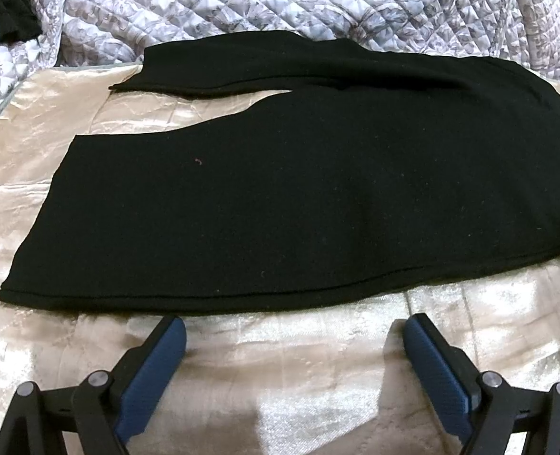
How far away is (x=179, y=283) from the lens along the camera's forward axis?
118 millimetres

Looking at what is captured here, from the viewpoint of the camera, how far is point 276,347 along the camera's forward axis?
0.10 m

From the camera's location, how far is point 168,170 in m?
0.17

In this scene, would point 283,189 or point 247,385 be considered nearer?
point 247,385

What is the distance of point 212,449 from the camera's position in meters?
0.08

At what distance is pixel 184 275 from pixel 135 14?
0.41 metres

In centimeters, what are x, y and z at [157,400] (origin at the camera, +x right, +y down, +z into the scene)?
(-4.0, 5.5, 7.6)

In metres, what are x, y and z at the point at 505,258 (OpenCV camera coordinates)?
(0.106, 0.014, 0.108)

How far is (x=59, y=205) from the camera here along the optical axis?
15.7 centimetres

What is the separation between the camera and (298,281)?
0.11m

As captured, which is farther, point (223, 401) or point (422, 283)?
point (422, 283)

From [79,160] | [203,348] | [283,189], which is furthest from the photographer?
[79,160]

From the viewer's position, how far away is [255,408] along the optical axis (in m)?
0.09

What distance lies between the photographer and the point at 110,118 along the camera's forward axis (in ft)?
0.75

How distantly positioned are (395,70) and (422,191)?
0.17m

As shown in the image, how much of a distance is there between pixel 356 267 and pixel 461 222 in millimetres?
61

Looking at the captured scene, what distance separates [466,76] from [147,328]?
0.38 metres

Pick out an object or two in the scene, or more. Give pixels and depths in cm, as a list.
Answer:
- gold satin cover (307, 365): 9.6 cm
